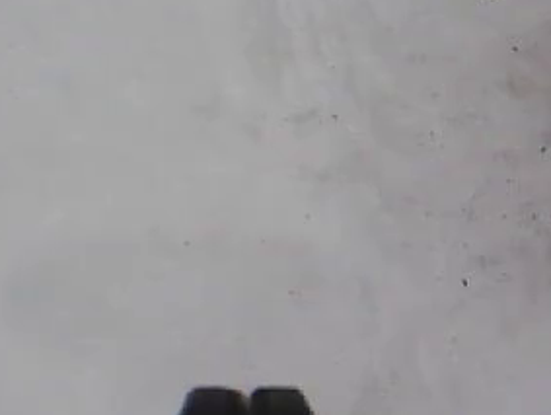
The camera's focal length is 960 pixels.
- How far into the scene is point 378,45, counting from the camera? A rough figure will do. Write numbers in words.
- thirty-one centimetres
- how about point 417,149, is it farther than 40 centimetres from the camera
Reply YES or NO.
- NO
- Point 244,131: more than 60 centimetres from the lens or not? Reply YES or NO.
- NO
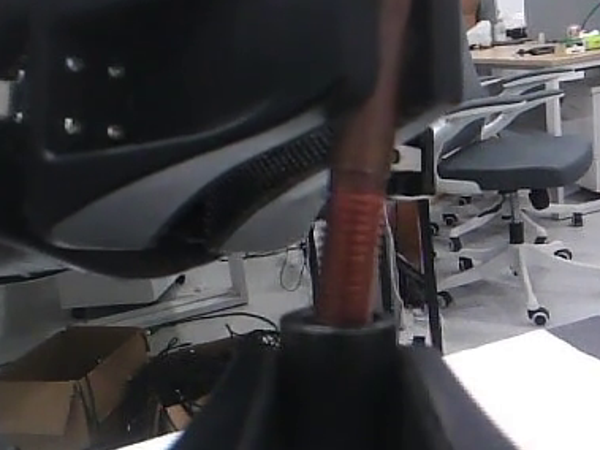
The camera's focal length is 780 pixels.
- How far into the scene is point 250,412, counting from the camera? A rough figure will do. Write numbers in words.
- ten centimetres
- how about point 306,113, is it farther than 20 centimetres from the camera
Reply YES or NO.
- NO
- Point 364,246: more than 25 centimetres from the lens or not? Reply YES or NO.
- NO
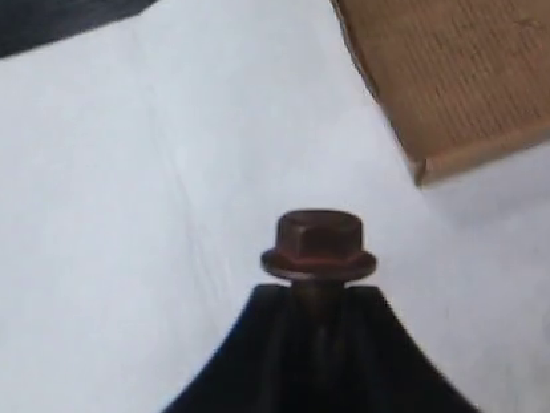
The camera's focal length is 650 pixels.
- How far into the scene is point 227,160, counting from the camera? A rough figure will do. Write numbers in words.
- thirty-five centimetres
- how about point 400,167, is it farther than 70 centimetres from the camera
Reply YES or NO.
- NO
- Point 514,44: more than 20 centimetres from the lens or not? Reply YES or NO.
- YES
